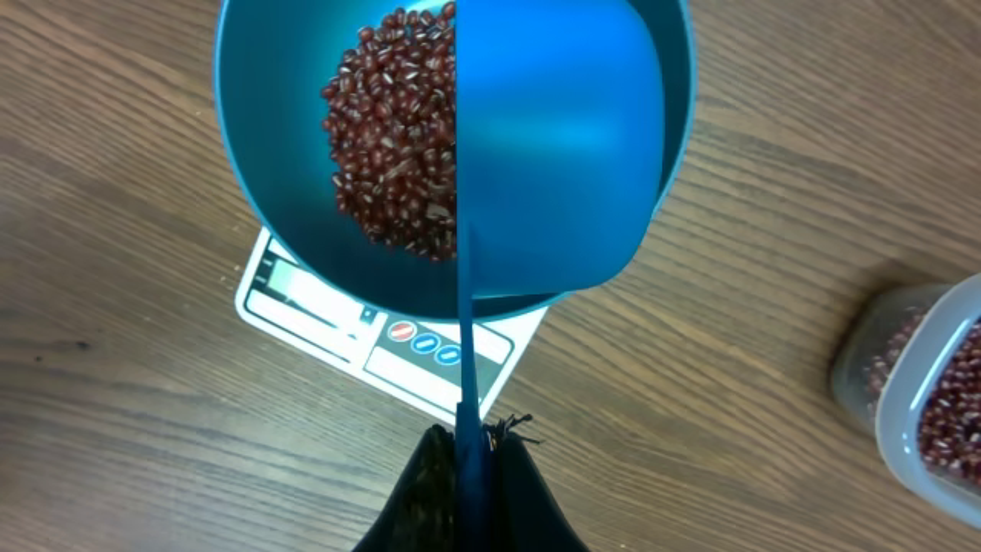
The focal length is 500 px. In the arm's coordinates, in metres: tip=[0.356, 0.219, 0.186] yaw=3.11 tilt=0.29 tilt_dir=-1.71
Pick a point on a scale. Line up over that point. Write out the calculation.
Scale: pixel (390, 350)
Where the gripper would land: (476, 288)
Gap right in the image ≈ -0.048 m
Gap up in the image ≈ -0.032 m
Image right, in the arm's axes = (cos(yaw), sin(yaw)) = (cos(3.11), sin(3.11)) = (-1.000, 0.032)
Image up, in the arm's axes = (-sin(yaw), cos(yaw)) = (-0.032, -1.000)
Move = gap right × image right + gap up × image up = -0.048 × (-1.000, 0.032) + (-0.032) × (-0.032, -1.000) = (0.049, 0.030) m
Goal = tip + move = (0.356, 0.219) + (0.049, 0.030) = (0.405, 0.249) m
Distance to move = √(0.049² + 0.030²) = 0.057 m
Lined up already (within 0.02 m)? 0.057 ≥ 0.02, so no
